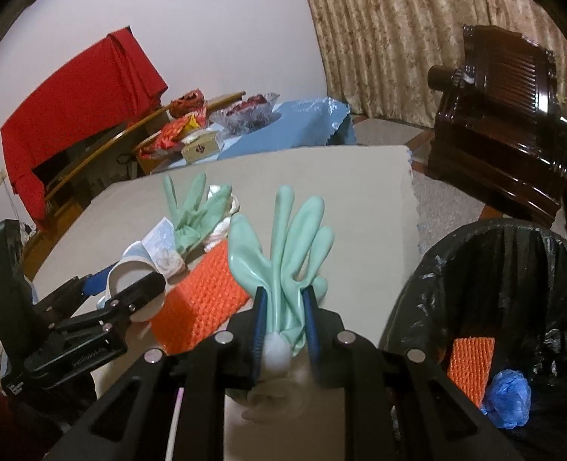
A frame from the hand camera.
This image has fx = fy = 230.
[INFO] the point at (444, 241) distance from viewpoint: 0.191 meters
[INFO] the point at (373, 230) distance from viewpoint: 0.271 meters
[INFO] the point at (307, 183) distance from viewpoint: 0.387 meters
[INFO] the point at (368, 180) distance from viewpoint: 0.353 meters
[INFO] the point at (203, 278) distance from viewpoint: 0.252 meters
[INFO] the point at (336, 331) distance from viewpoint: 0.083 meters
